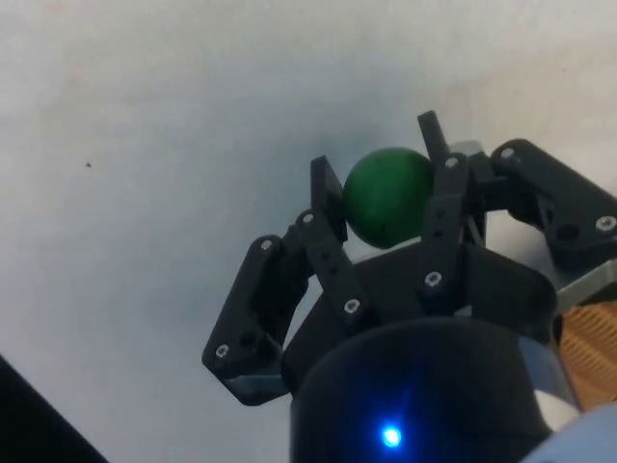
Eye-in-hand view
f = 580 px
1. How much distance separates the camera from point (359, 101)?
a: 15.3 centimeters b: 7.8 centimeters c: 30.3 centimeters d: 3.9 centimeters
c: 30.3 centimeters
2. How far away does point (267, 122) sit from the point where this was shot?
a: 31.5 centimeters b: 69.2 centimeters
a: 31.5 centimeters
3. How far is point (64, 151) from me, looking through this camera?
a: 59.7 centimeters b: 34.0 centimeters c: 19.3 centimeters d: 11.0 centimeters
b: 34.0 centimeters
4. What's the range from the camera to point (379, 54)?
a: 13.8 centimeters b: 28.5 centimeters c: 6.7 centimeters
b: 28.5 centimeters
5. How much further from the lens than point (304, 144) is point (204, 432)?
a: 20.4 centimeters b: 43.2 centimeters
a: 20.4 centimeters
